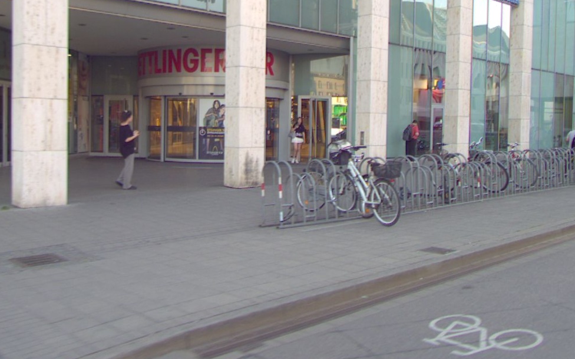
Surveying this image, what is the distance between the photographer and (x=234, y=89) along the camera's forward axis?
1346 cm

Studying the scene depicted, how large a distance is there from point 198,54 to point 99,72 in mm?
5954

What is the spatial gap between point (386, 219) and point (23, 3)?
22.8 ft

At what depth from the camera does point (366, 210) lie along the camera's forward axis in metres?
9.61

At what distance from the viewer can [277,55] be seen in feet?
71.1

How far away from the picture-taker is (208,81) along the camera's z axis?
20481mm

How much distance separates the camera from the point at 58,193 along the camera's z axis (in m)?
10.3

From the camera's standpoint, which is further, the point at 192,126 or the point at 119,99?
the point at 119,99

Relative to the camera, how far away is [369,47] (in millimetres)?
17004

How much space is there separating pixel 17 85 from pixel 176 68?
1099cm

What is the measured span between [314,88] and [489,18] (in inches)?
438

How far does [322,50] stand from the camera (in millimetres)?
22932

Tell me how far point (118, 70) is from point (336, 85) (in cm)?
906

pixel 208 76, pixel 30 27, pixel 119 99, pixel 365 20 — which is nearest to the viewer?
pixel 30 27

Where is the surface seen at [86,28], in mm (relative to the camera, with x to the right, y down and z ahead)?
(-6254, -4515, 17367)

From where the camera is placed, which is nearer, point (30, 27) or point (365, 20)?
point (30, 27)

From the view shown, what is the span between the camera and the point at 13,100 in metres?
9.85

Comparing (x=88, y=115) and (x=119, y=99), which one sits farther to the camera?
(x=119, y=99)

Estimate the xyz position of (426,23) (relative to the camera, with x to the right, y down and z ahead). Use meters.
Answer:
(5.74, -6.30, 25.03)

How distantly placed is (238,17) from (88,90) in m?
12.9

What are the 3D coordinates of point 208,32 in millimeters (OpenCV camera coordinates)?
(-2531, -4523, 18254)

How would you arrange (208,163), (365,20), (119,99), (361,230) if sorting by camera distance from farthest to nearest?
(119,99), (208,163), (365,20), (361,230)

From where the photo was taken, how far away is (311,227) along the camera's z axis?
8.69m
